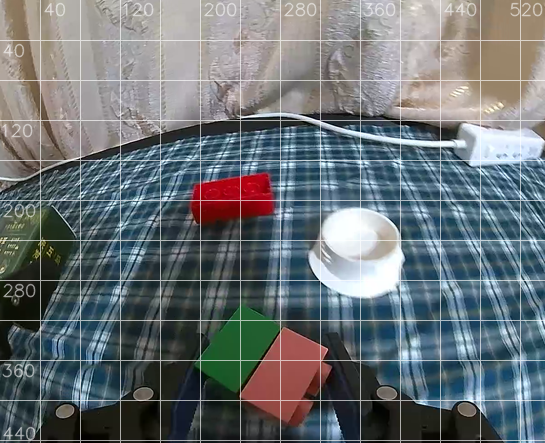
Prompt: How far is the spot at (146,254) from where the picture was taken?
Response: 20.7 cm

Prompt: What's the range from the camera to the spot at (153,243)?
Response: 21.5 cm

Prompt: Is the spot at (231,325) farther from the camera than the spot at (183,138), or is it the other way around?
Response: The spot at (183,138)

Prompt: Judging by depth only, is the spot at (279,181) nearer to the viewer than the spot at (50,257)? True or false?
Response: False

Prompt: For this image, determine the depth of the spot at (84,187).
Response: 32.8 cm

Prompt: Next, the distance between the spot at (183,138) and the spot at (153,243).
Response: 21.8 cm

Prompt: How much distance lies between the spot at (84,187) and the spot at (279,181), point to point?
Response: 27.4 cm

